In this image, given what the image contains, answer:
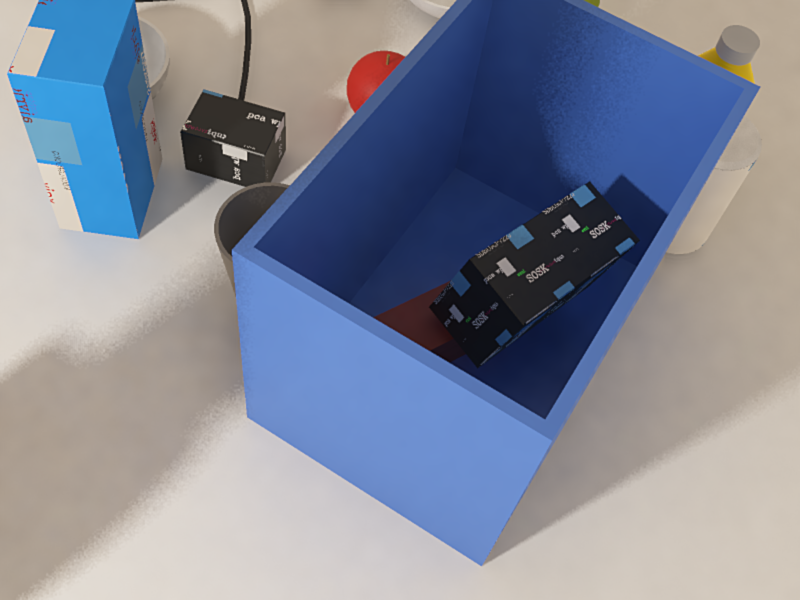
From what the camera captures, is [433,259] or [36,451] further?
[433,259]

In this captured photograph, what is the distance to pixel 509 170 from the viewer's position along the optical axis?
83.2 centimetres

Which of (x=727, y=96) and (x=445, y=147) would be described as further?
(x=445, y=147)

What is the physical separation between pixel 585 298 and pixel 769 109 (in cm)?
30.0

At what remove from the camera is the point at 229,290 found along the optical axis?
2.583ft

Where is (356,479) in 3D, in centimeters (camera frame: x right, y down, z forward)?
(-3.1, 12.6, 70.1)

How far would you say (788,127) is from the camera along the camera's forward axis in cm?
93.5

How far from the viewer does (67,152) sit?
2.351ft

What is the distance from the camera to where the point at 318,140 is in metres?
0.875

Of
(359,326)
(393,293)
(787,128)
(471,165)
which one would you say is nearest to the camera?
(359,326)

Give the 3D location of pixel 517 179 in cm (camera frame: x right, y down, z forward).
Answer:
(9.8, -10.1, 83.5)

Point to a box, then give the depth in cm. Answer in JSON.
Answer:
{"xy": [89, 113], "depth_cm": 67.8}

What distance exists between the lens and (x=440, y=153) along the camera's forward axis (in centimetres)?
79.9

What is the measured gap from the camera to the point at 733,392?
78.2 cm

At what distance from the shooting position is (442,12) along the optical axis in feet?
3.041

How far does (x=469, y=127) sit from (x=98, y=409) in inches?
14.45

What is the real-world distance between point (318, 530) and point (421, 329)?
0.162m

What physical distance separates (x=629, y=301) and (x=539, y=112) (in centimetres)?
25.7
